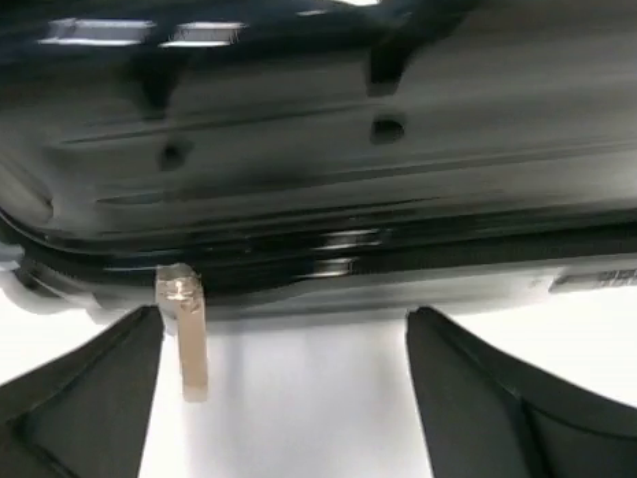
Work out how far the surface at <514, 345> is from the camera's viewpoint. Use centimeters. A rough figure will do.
29

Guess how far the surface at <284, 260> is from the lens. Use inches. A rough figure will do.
7

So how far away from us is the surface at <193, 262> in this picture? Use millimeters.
189

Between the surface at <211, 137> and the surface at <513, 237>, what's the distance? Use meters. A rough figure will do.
0.11

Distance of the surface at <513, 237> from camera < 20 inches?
yes

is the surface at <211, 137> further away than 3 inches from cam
yes

